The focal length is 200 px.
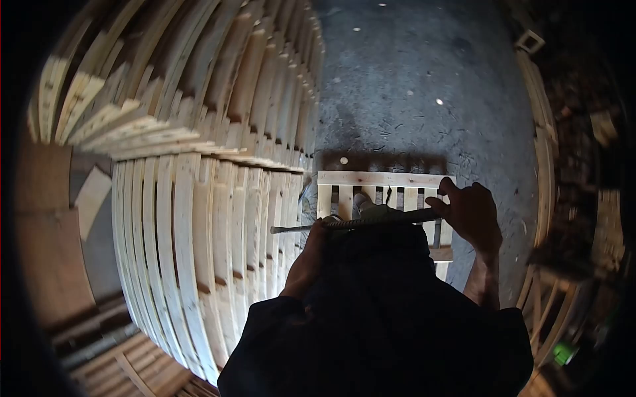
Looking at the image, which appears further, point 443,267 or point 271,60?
point 443,267

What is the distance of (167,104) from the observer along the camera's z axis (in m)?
0.331

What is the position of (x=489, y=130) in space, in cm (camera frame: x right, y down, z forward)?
(141.6, -60.4, 128.3)

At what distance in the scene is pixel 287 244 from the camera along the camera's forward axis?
1406 millimetres

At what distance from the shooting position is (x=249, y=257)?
100.3 cm

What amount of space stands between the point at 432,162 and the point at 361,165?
21.80 inches

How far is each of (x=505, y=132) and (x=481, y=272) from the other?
186.8cm

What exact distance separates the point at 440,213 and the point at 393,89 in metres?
1.512

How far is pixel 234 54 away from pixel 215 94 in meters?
0.174

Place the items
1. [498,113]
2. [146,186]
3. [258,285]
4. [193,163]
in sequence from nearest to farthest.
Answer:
1. [193,163]
2. [146,186]
3. [258,285]
4. [498,113]

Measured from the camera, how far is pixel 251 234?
3.282 ft

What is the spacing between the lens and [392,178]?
1.328 meters

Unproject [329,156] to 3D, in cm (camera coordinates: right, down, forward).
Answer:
(1.8, -32.0, 151.0)

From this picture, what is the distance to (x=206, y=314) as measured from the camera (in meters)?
0.659

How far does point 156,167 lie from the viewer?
643 millimetres

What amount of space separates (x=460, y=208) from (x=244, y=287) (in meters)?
1.013

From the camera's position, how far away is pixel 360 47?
151.0 cm

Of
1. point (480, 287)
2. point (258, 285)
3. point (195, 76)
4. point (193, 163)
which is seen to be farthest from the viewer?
point (258, 285)

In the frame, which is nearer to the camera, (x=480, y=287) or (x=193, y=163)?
(x=480, y=287)

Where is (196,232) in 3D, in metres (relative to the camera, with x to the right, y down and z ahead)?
(-0.482, 0.122, 0.634)

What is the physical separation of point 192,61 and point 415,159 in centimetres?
146.5

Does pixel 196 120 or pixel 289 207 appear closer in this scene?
pixel 196 120

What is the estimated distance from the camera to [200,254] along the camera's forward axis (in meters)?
0.654
